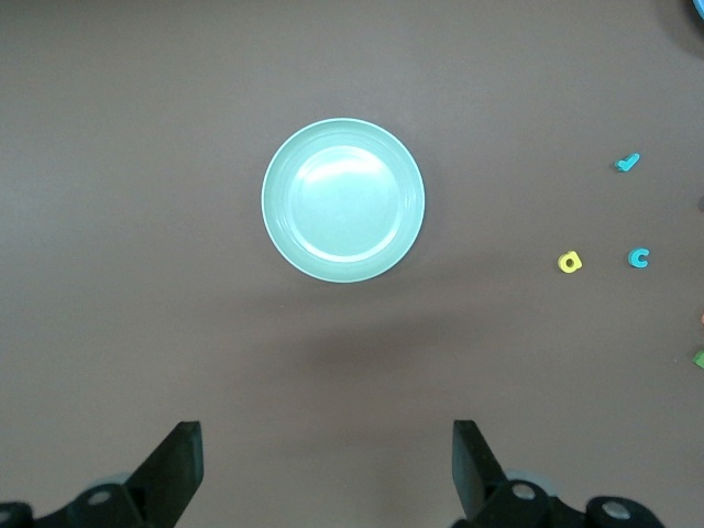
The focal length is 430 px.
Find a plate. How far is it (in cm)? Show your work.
Pixel: (343, 195)
Edges: (343, 118), (343, 282)
Size in pixels = 282 − 118 = 164 px
Actual size ≈ 19.7 cm
Depth = focal length × actual size / size in pixels = 430 × 19.7 / 164 = 51.7 cm
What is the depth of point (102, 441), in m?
0.603
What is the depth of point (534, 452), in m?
0.591
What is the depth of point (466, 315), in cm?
56.0
